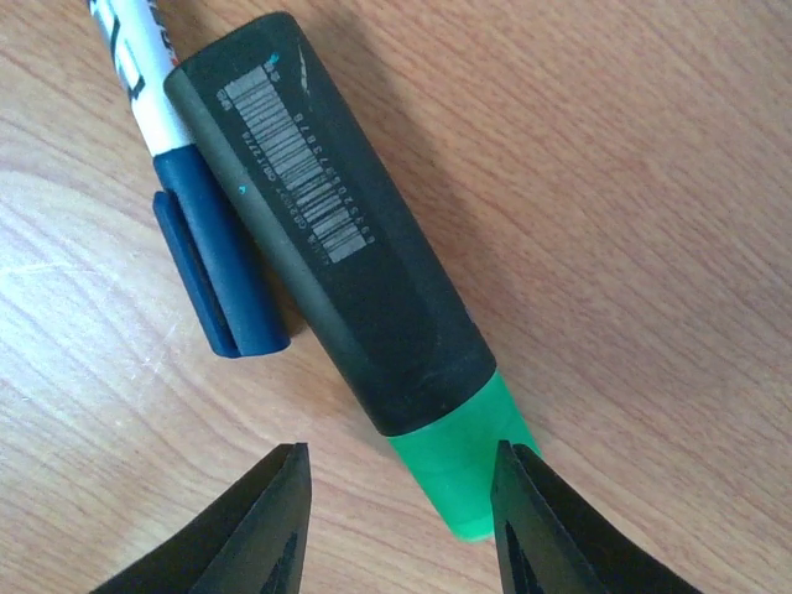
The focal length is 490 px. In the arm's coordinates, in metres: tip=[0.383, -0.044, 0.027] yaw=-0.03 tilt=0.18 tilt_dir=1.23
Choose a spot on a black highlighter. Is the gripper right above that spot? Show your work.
Black highlighter: at (463, 464)
Spot straight below the gripper: (401, 462)
Error right in the picture: about 0.012 m
Error up in the picture: about 0.000 m
Picture right, in the arm's axes = (cos(yaw), sin(yaw)) = (cos(-0.03), sin(-0.03)) = (1.000, -0.030)
Picture up, in the arm's axes = (-sin(yaw), cos(yaw)) = (0.030, 1.000)
Move = error right * picture right + error up * picture up = 0.012 * (1.000, -0.030) + 0.000 * (0.030, 1.000) = (0.012, 0.000) m
Target = tip + move = (0.383, -0.044) + (0.012, 0.000) = (0.395, -0.044) m
Distance to move = sqrt(0.012^2 + 0.000^2) = 0.012 m
Lined up (within 0.02 m)? 0.012 < 0.02, so yes
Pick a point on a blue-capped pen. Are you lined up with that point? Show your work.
Blue-capped pen: at (203, 254)
Spot straight below the gripper: (401, 462)
Error right in the picture: about -0.035 m
Error up in the picture: about 0.042 m
Picture right, in the arm's axes = (cos(yaw), sin(yaw)) = (cos(-0.03), sin(-0.03)) = (1.000, -0.030)
Picture up, in the arm's axes = (-sin(yaw), cos(yaw)) = (0.030, 1.000)
Move = error right * picture right + error up * picture up = -0.035 * (1.000, -0.030) + 0.042 * (0.030, 1.000) = (-0.034, 0.043) m
Target = tip + move = (0.383, -0.044) + (-0.034, 0.043) = (0.349, -0.001) m
Distance to move = sqrt((-0.034)^2 + 0.043^2) = 0.055 m
Lined up (within 0.02 m)? 0.055 >= 0.02, so no
